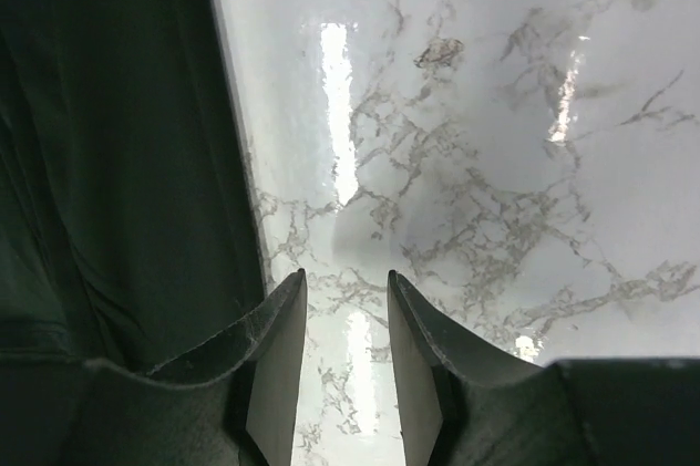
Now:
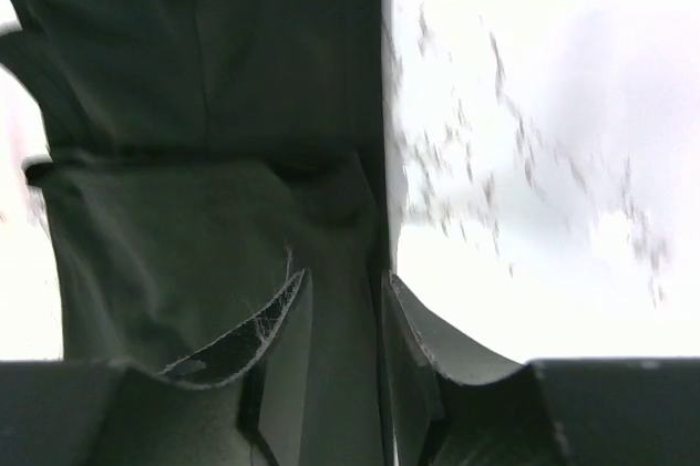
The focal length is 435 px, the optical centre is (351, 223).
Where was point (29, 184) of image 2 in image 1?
out of view
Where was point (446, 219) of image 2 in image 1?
out of view
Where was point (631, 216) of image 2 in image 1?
out of view
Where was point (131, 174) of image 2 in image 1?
out of view
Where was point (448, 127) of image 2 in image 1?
out of view
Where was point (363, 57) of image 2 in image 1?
out of view
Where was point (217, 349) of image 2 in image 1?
on the gripper
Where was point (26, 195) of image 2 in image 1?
out of view
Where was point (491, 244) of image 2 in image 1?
out of view
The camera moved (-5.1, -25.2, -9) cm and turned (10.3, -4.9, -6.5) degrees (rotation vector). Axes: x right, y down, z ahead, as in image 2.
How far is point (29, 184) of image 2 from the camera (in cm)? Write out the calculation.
In image 1: out of view, so can't triangulate
Depth ≈ 29.0 cm
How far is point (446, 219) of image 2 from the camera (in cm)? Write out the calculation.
In image 1: out of view, so can't triangulate
Depth ≈ 17.9 cm
